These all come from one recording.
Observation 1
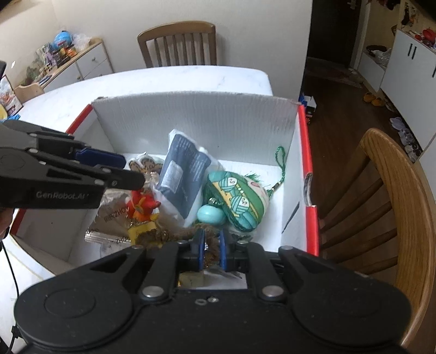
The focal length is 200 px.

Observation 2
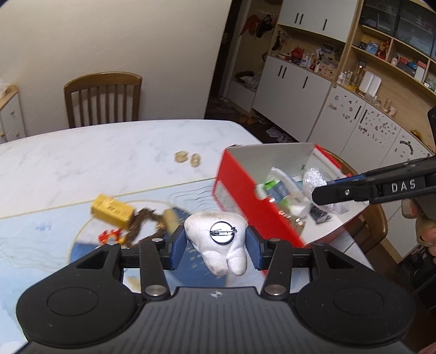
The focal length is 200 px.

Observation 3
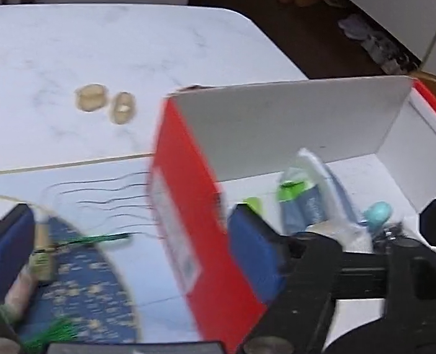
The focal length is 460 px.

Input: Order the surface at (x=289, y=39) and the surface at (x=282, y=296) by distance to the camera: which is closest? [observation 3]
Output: the surface at (x=282, y=296)
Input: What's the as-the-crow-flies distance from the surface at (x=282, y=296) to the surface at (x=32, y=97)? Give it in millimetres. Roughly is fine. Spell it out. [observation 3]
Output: four hundred thirty-four millimetres
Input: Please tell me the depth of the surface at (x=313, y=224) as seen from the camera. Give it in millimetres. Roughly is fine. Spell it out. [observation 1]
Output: one hundred twenty millimetres
